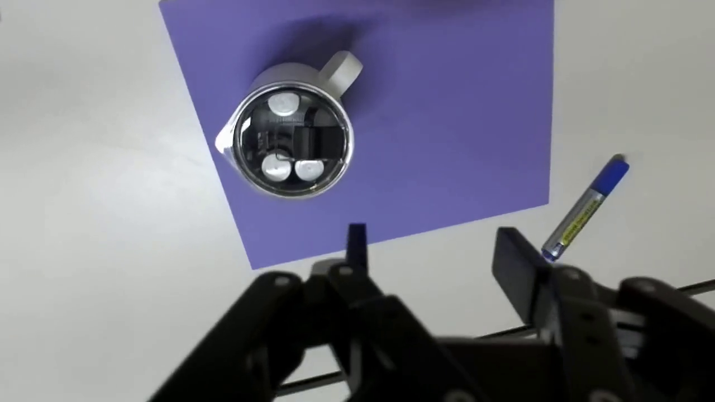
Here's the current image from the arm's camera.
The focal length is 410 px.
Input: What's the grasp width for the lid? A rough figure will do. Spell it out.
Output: Eight centimetres.
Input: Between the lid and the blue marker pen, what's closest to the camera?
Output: The lid.
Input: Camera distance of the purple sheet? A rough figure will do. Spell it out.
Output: Thirty-nine centimetres.
